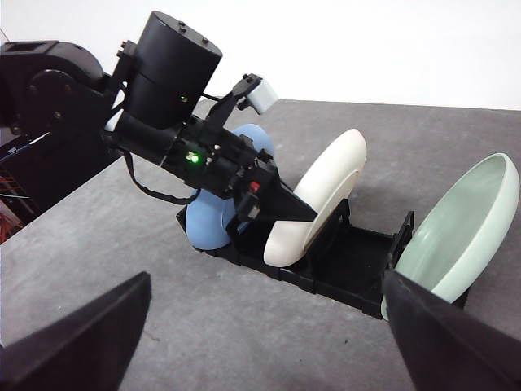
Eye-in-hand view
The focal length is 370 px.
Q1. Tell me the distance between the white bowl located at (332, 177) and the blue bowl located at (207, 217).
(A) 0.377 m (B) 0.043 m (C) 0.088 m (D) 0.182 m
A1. D

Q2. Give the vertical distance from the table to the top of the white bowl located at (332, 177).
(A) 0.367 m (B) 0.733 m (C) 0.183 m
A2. C

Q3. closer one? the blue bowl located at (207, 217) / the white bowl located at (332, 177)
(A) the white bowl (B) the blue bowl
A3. A

